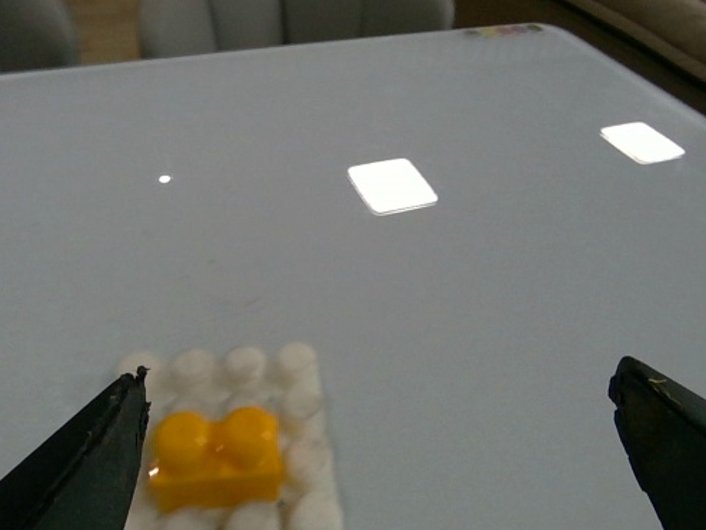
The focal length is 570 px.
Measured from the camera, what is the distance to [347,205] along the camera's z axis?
0.48m

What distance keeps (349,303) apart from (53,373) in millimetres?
196

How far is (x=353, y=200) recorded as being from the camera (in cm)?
49.0

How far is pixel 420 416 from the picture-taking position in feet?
1.15

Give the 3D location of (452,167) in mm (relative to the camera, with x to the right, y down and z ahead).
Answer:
(93, -92, 546)

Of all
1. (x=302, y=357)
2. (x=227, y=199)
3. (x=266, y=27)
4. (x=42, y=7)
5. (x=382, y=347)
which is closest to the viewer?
(x=302, y=357)

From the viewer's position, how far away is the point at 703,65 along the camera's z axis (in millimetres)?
879

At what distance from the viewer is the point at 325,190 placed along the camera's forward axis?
494mm

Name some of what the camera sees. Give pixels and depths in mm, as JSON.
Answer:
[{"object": "yellow block", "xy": [216, 456], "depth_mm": 255}]

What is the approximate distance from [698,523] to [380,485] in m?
0.24

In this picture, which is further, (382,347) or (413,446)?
(382,347)

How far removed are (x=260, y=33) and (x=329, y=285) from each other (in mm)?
596

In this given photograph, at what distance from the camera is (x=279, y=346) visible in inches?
14.60

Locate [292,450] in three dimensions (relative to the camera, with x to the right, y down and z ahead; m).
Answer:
(-0.031, 0.094, 0.292)

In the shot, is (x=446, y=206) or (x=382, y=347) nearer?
(x=382, y=347)

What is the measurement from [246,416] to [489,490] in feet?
0.48

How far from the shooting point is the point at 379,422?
34.3 centimetres

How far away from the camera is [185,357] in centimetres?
32.6
